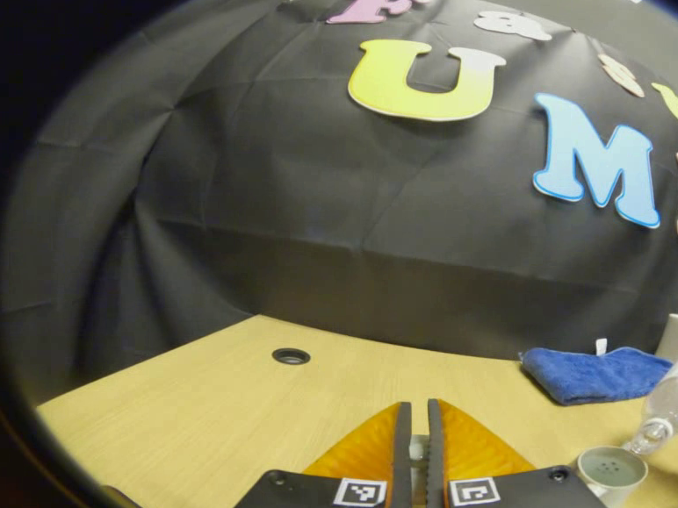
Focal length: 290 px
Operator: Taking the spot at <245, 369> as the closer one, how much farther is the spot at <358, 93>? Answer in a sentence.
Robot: Depth difference is 19.2 centimeters.
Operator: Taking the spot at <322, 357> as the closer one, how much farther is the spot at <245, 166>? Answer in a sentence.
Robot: Depth difference is 15.4 centimeters.
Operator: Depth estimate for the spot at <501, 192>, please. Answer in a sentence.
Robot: I'd say 44.9 centimeters.
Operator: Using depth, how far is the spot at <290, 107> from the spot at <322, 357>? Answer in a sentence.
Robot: It comes to 56.7 centimeters.
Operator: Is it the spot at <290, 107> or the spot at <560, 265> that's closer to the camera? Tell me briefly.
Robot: Going with the spot at <560, 265>.
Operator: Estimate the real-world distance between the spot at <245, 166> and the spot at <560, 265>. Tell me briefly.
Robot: About 68.0 centimeters.
